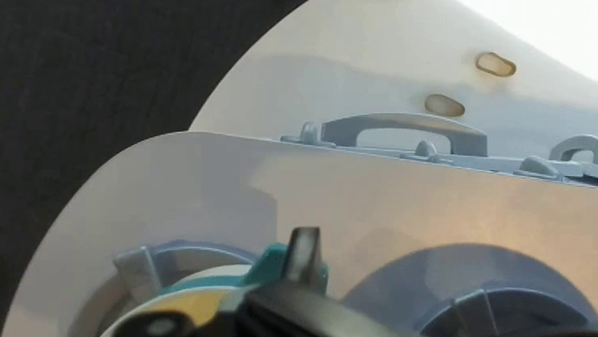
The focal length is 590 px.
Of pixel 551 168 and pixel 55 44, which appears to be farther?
pixel 55 44

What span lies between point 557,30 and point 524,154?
0.557 feet

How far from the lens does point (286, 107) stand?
2.500ft

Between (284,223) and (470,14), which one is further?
(470,14)

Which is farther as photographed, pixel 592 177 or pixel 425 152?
pixel 592 177

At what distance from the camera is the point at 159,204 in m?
0.32

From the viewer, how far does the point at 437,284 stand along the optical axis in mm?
317

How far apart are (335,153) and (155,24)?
4.165 feet

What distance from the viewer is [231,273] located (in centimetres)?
28.9

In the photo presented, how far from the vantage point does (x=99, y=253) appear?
0.33 meters

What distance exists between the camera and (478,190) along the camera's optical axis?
31.4 cm

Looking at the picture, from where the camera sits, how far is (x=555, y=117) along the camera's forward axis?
0.74m

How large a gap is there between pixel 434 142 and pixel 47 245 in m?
0.26

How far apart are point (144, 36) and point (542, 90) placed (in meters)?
1.04

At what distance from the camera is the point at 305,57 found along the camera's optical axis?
29.84 inches

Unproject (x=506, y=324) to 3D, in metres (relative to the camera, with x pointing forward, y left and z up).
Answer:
(0.299, -0.109, -0.082)

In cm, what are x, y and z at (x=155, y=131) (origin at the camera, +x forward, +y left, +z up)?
(149.2, 34.5, 8.9)
